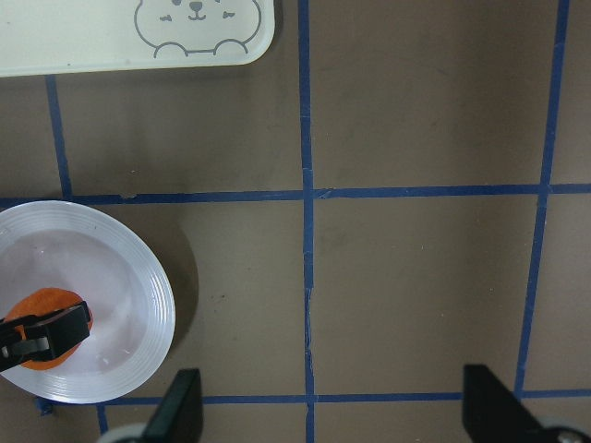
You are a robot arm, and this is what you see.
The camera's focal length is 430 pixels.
Q1. Does the orange lie closer than 60 cm to the tips of the claw?
[A] Yes
[B] No
A1. [A]

Q2. Which way is the plate at pixel <62, 245> from the gripper, left or right?
[A] right
[B] left
A2. [B]

Q3. Work out how far the plate at pixel <62, 245> is from the camera's viewpoint.
[A] 15.0 cm
[B] 72.9 cm
[C] 25.4 cm
[D] 43.0 cm
A3. [D]

